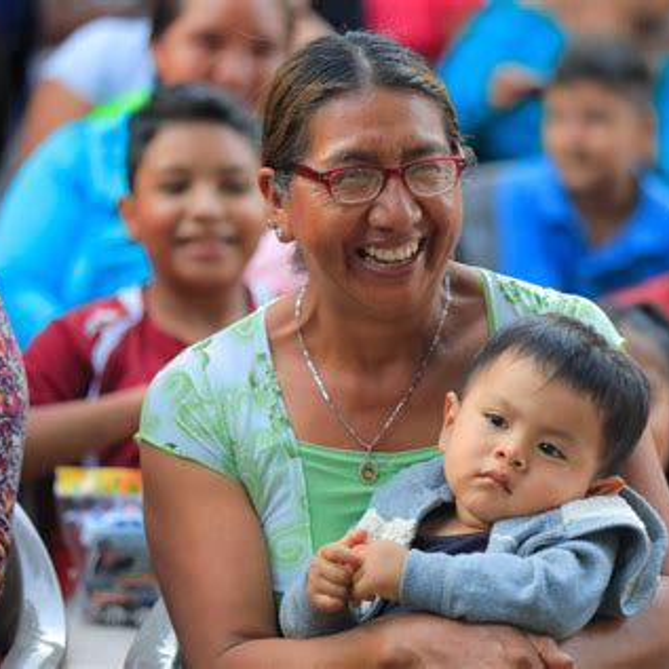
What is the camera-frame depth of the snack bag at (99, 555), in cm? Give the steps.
Edge pixels: (94, 466), (118, 626)
Real size parallel to the image plane ≈ 26.1 cm
Size in pixels = √((118 − 94)² + (626 − 466)²) = 162 px
Focal length ≈ 3810 px
Distance from the camera = focal length × real size ÷ size in pixels = 3810 × 26.1 ÷ 162 = 613.8 cm
